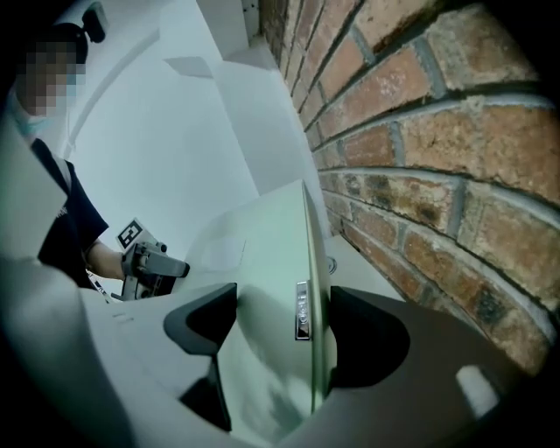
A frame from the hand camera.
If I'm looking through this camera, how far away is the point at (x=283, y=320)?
Approximately 0.071 m

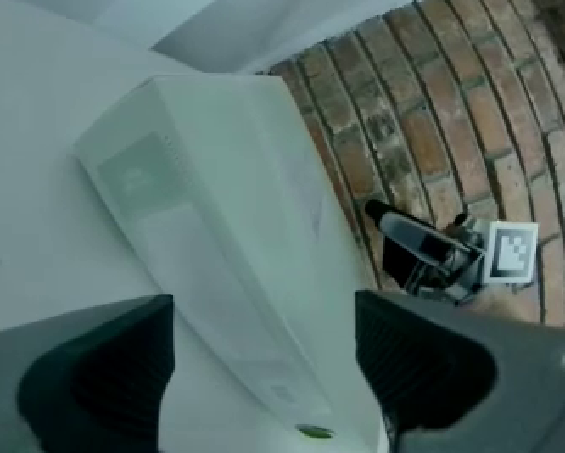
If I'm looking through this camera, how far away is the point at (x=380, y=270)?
Approximately 0.450 m

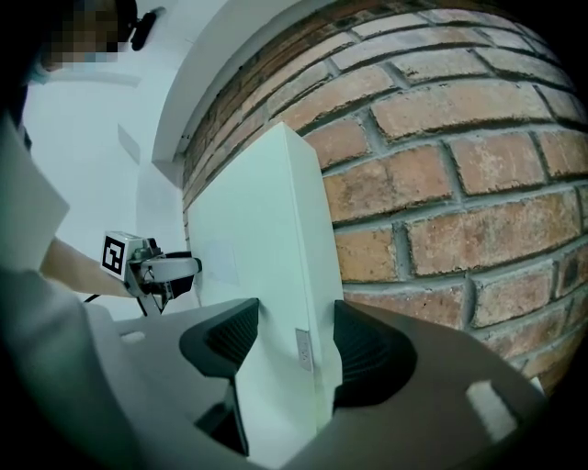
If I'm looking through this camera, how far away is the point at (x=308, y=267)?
Approximately 0.080 m

